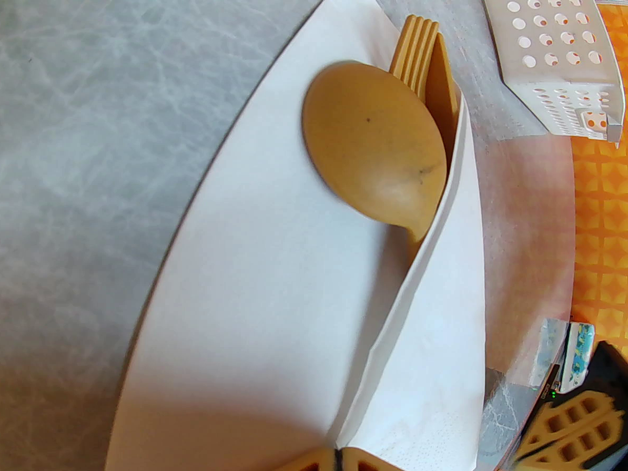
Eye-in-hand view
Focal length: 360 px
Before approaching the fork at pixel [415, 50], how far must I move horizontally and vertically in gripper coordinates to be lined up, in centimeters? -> 3.3 centimeters right; 10.4 centimeters up
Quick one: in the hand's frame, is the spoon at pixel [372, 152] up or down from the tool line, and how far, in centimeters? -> 7.4 centimeters up
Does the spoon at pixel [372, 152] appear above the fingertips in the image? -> yes
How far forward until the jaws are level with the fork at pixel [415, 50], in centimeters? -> 4.3 centimeters
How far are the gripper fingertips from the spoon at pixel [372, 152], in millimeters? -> 77 millimeters
